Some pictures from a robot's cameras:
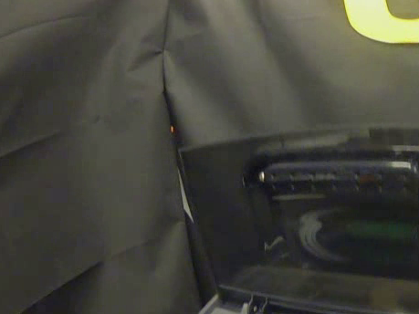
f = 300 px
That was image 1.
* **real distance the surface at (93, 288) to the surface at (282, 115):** 670 millimeters.
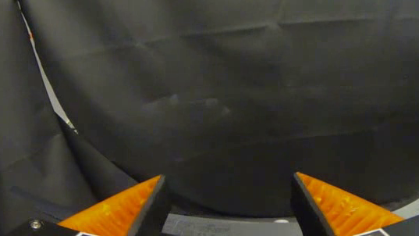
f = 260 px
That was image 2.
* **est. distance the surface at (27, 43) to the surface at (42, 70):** 88 millimeters.
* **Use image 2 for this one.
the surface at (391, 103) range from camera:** 582 millimeters.
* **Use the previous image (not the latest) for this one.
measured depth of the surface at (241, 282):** 387 millimeters.
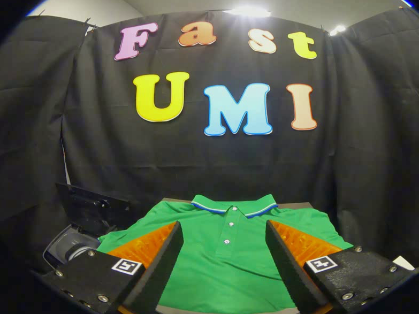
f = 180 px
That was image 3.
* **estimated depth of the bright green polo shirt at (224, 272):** 195 millimeters.
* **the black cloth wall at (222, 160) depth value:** 923 millimeters.
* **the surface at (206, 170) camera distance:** 934 millimeters.
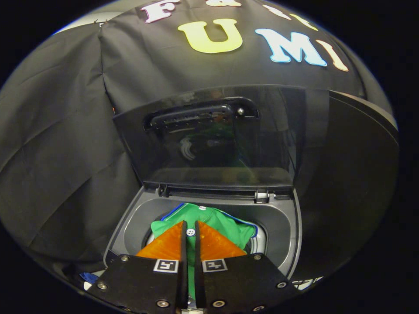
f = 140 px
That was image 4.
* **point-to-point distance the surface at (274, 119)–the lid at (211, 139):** 125 millimeters.
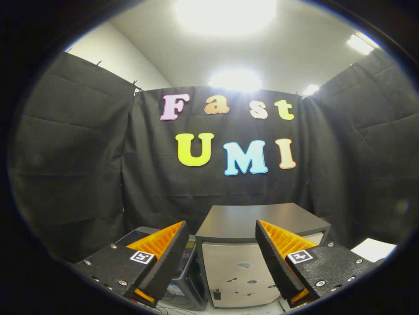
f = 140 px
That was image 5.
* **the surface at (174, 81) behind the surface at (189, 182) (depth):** 1275 millimeters.
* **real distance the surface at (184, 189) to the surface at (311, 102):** 1428 millimeters.
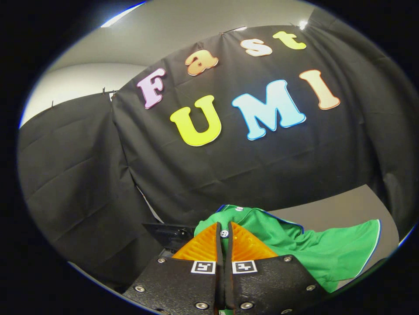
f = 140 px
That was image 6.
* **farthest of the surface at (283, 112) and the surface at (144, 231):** The surface at (144, 231).
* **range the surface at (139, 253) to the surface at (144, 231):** 226 millimeters.
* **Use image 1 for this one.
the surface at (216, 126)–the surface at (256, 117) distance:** 108 millimeters.
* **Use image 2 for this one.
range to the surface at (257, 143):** 659 millimeters.
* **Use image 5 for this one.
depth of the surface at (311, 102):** 1006 millimeters.
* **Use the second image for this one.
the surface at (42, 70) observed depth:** 530 millimeters.
